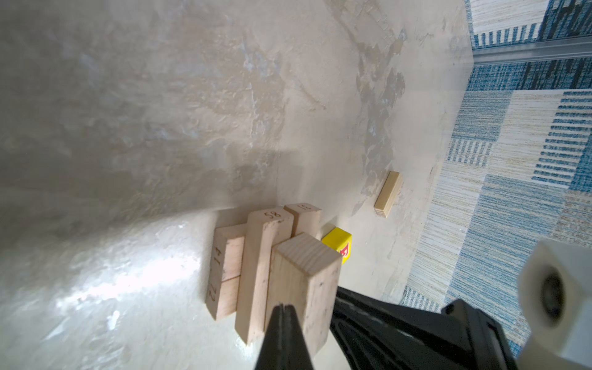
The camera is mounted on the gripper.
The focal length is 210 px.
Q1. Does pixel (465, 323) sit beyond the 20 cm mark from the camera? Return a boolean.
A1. false

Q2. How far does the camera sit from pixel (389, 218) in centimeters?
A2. 36.6

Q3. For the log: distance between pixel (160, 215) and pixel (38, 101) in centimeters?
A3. 5.6

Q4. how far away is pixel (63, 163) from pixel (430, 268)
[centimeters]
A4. 89.0

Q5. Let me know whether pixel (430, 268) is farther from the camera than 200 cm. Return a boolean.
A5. false

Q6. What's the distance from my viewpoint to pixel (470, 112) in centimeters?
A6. 61.6

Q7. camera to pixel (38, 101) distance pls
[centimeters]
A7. 6.6

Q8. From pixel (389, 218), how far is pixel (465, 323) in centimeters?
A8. 25.1

